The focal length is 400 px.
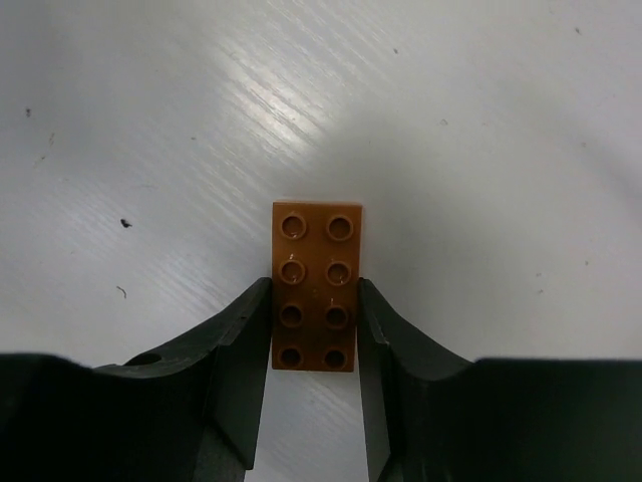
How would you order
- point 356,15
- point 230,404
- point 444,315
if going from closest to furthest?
point 230,404
point 356,15
point 444,315

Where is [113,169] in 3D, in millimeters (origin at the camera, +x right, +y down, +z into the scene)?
(-78, -25, 142)

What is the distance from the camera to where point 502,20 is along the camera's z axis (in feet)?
0.442

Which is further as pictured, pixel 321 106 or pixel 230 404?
pixel 321 106

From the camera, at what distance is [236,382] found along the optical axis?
0.085 m

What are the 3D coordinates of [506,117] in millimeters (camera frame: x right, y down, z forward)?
(63, -43, 141)

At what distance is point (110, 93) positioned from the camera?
0.450 ft

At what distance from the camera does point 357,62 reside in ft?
0.448

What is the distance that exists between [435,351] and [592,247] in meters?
0.107

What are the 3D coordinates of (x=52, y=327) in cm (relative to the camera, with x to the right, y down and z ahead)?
(-10.9, 3.5, 15.2)

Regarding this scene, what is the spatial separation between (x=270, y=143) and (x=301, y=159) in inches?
0.49

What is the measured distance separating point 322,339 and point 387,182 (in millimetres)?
62

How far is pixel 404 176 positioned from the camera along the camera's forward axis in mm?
144

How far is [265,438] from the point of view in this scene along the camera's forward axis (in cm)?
16.2

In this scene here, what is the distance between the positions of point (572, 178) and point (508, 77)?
0.145 feet

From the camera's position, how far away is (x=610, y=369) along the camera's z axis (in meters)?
0.033

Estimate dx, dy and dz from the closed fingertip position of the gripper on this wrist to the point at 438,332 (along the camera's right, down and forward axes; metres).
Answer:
(0.049, 0.018, 0.006)

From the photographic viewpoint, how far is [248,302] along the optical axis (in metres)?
0.114

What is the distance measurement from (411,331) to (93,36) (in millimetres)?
142

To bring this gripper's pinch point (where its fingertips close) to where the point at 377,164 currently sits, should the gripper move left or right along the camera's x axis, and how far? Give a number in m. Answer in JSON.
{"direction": "right", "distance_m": 0.023}

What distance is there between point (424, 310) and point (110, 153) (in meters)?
0.131

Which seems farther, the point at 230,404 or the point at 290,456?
the point at 290,456

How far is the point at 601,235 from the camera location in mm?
149

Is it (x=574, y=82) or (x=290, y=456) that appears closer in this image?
(x=574, y=82)

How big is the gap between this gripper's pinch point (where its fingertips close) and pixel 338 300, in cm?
1.3

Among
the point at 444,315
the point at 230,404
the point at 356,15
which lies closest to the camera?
the point at 230,404

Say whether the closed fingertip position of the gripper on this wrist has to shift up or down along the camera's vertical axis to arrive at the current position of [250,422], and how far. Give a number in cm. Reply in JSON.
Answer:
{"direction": "down", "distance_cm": 2.8}
